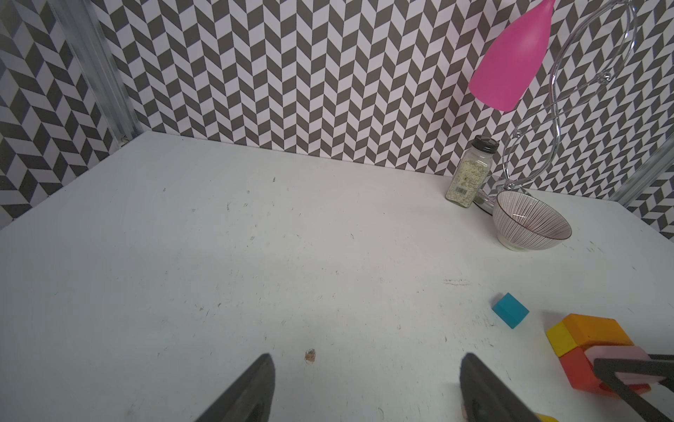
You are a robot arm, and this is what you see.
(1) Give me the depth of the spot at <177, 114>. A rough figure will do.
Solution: The spot at <177, 114> sits about 44 cm away.
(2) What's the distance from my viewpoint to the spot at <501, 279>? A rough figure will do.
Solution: The spot at <501, 279> sits about 34 cm away.
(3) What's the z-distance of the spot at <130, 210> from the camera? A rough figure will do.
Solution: Roughly 29 cm.
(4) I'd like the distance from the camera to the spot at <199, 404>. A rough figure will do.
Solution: The spot at <199, 404> sits about 18 cm away.
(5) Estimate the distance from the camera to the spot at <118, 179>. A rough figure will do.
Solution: Roughly 33 cm from the viewpoint.
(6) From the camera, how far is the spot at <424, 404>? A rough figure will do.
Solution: The spot at <424, 404> sits about 21 cm away.
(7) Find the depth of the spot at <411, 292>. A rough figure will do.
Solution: Roughly 29 cm from the viewpoint.
